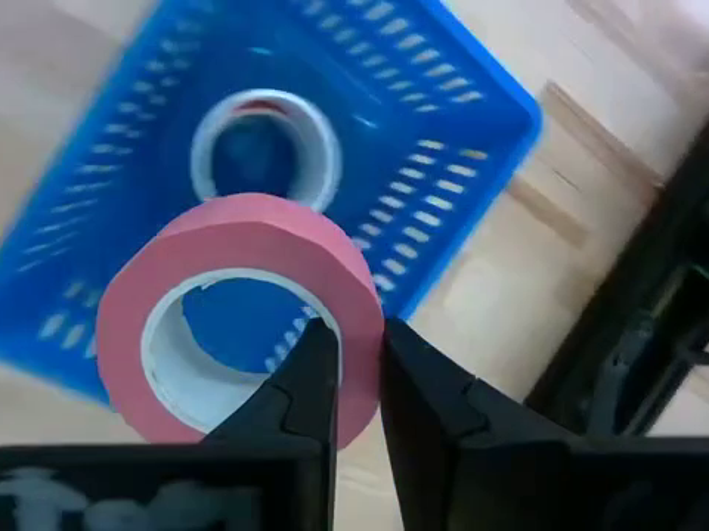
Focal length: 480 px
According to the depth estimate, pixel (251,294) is 19.4 centimetres from the camera.
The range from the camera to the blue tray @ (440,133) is 20.7 centimetres.
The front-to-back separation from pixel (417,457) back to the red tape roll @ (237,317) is 12.0 centimetres.
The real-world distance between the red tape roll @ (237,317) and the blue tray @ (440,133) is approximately 11.5 centimetres.
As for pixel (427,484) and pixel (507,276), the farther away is pixel (507,276).
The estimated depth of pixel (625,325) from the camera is 25.7 centimetres.
